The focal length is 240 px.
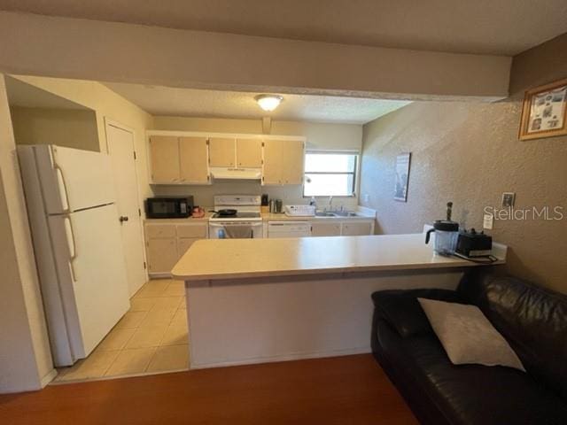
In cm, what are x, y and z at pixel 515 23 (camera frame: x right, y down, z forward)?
(133, -109, 139)

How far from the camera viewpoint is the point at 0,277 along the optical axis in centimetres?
156

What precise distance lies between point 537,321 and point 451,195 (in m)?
1.26

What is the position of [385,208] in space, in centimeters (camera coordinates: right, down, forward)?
(152, -6, 360)

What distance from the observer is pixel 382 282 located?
204 centimetres

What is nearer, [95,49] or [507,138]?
[95,49]

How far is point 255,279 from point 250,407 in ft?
2.68

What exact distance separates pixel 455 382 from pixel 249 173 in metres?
3.35

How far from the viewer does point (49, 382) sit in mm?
1782

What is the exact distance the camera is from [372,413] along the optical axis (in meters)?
1.55

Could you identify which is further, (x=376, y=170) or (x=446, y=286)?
(x=376, y=170)

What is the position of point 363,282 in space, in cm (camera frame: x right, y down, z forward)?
(67, 58, 202)

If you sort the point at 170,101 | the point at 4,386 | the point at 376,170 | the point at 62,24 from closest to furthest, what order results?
the point at 62,24 → the point at 4,386 → the point at 170,101 → the point at 376,170

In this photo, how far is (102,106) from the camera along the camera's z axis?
2.52 metres

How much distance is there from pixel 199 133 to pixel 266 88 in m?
2.36

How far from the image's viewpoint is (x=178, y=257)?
11.6 feet

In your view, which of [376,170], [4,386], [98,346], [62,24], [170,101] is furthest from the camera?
[376,170]

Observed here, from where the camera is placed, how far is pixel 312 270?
1.72 meters

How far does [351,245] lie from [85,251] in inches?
88.6

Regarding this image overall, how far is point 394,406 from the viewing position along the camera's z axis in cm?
161

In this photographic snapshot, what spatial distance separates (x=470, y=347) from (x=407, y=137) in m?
2.41

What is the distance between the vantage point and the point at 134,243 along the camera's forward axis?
3.15m

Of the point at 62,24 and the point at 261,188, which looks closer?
the point at 62,24
